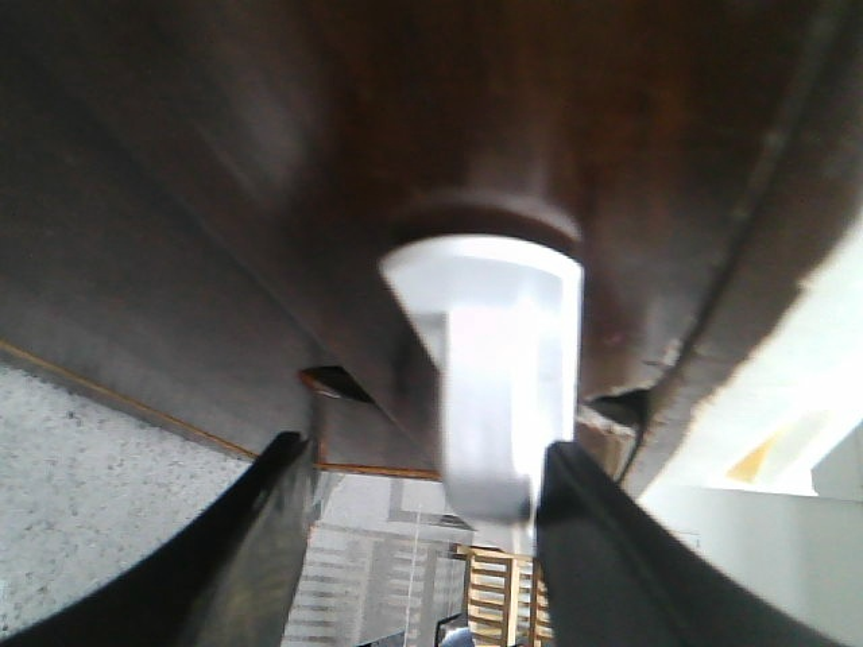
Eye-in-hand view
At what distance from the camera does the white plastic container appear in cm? About 11.0 centimetres.
